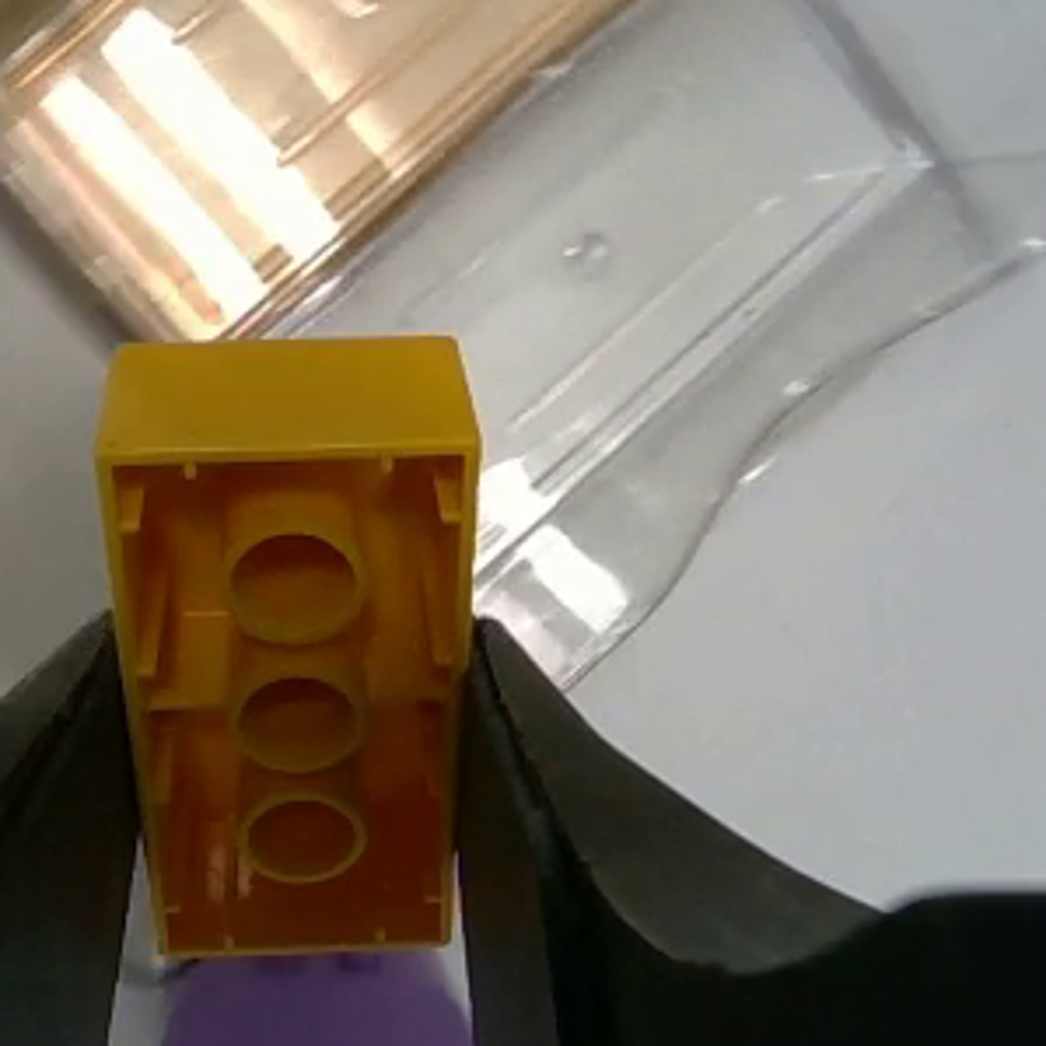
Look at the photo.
<question>Depth reading at the yellow-orange plastic brick, in centimeters? Number only.</question>
<answer>12.1</answer>
<question>How about the yellow-orange plastic brick, does it exceed 2 centimetres across?</question>
<answer>Yes</answer>
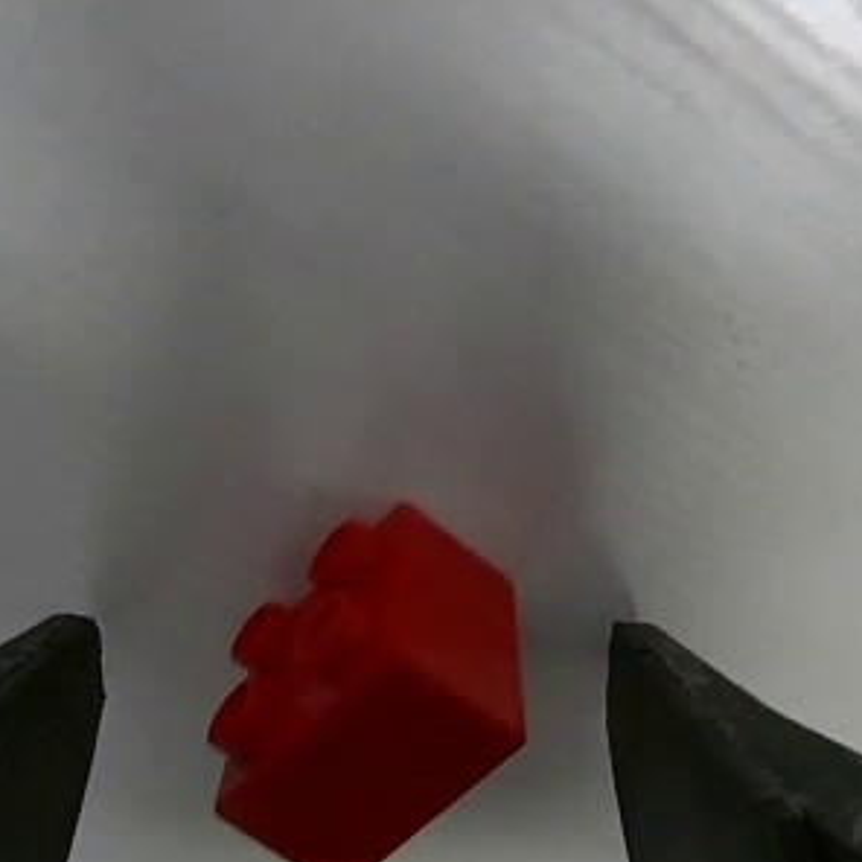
<question>Depth reading at the red lego, in centimeters? Number only.</question>
<answer>12.1</answer>
<question>How about the red lego, does it exceed 2 centimetres across?</question>
<answer>Yes</answer>
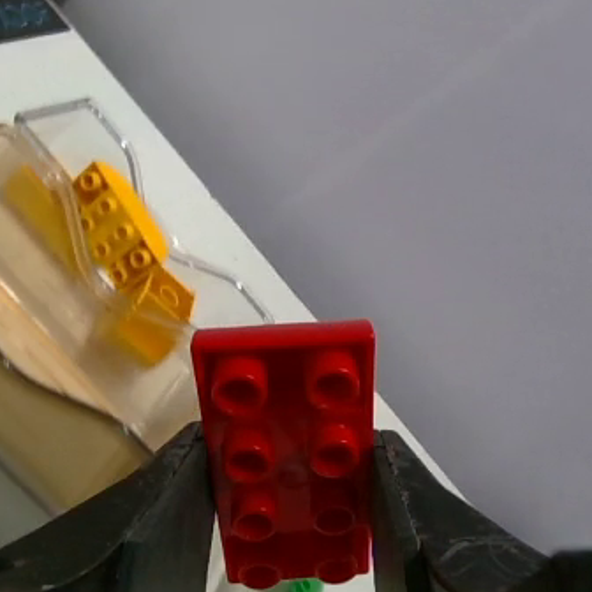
<question>Depth reading at the red lego near (286, 390), in centimeters? Number only.</question>
<answer>12.0</answer>
